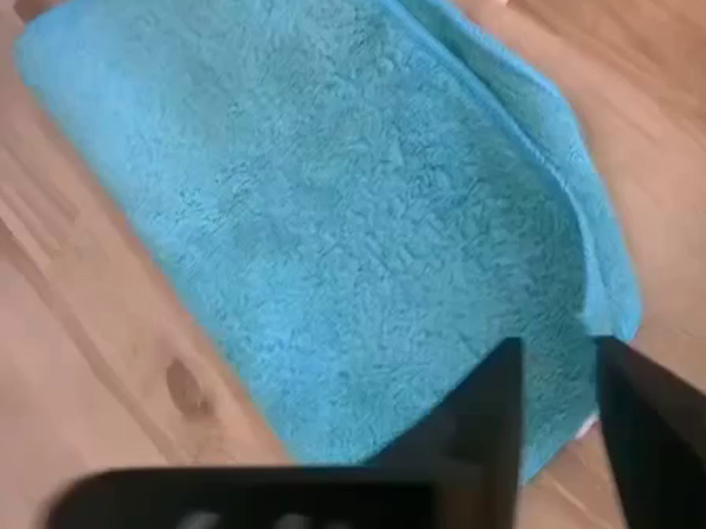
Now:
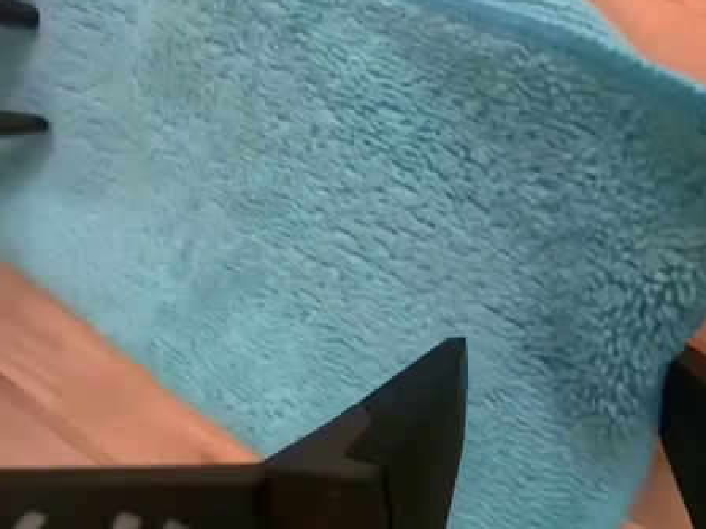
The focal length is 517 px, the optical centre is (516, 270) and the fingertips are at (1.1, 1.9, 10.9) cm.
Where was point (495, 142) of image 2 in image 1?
[509, 232]
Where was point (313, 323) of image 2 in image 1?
[323, 292]
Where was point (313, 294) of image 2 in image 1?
[332, 272]
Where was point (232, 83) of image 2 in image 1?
[334, 97]
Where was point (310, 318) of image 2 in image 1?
[322, 288]
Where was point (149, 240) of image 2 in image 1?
[210, 174]
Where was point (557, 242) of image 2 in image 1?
[524, 313]
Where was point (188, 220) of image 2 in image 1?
[251, 173]
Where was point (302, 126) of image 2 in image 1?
[375, 153]
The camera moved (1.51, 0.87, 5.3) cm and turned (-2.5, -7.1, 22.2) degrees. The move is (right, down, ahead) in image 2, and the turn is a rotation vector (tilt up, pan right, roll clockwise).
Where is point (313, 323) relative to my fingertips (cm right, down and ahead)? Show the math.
In image 1: (323, 292)
Lens distortion: small
With the camera's turn undone = (323, 292) rotated by (2.5, 7.1, -22.2) degrees = (409, 326)
Disparity in x = 409 − 313 = 96 px
Pixels from centre = 409 − 516 = -107 px
Depth = (focal length × move right − pixels from centre × move ahead) / disparity = (517 × 1.51 − (-107) × 5.3) / 96 = (780.67 − (-567.1)) / 96 = 1347.77 / 96 = 14.0 cm
Right of the camera = (x − centre x) × depth / focal length = (313 − 516) × 14.0 / 517 = -5.5 cm
Down from the camera = (y − centre y) × depth / focal length = (323 − 270) × 14.0 / 517 = 1.4 cm
Offset = (right, down, depth) − fingertips = (-5.5, 1.4, 14.0) − (1.1, 1.9, 10.9) = (-6.6, -0.5, 3.1) cm
Would closing now pinch that exact spot? no
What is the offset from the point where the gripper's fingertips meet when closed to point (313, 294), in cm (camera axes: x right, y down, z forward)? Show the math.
In image 1: (332, 272)
Lens distortion: small
With the camera's turn undone = (332, 272) rotated by (2.5, 7.1, -22.2) degrees = (410, 305)
Disparity in x = 410 − 313 = 97 px
Pixels from centre = 410 − 516 = -106 px
Depth = (focal length × move right − pixels from centre × move ahead) / disparity = (517 × 1.51 − (-106) × 5.3) / 97 = (780.67 − (-561.8)) / 97 = 1342.47 / 97 = 13.8 cm
Right of the camera = (x − centre x) × depth / focal length = (313 − 516) × 13.8 / 517 = -5.4 cm
Down from the camera = (y − centre y) × depth / focal length = (294 − 270) × 13.8 / 517 = 0.6 cm
Offset = (right, down, depth) − fingertips = (-5.4, 0.6, 13.8) − (1.1, 1.9, 10.9) = (-6.5, -1.3, 2.9) cm
Would closing now pinch that exact spot? no
